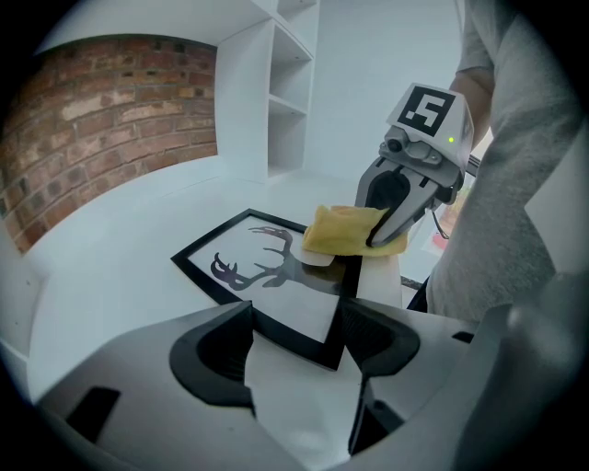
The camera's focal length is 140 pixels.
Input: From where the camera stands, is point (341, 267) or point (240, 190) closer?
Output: point (341, 267)
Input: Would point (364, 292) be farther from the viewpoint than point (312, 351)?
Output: Yes.
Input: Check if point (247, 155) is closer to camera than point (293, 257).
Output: No.
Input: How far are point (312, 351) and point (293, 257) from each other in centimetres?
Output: 10.1
